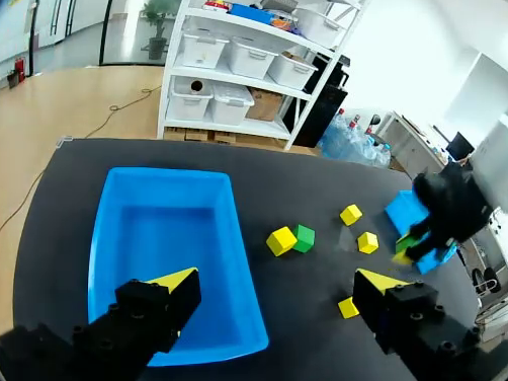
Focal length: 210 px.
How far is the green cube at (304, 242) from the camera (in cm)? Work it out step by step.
Physical span ~ 4.3 cm
Endpoints: (304, 226), (304, 252)
Apparent span = 252 - 226 = 26 px
Depth = focal length * physical span / apparent span = 210 * 4.3 / 26 = 34.7 cm
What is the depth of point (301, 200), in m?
0.428
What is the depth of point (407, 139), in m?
2.597
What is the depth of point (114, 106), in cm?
133.9
